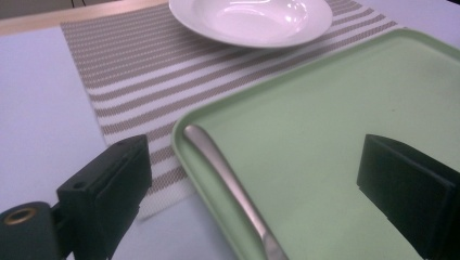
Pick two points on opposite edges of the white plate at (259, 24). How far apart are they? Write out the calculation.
Real span: about 17.5 cm
Opposite edges: (183, 23), (330, 23)
Span in pixels = 330 - 183 = 147 px
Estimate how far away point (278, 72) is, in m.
0.271
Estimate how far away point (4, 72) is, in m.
0.242
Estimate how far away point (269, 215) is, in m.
0.166
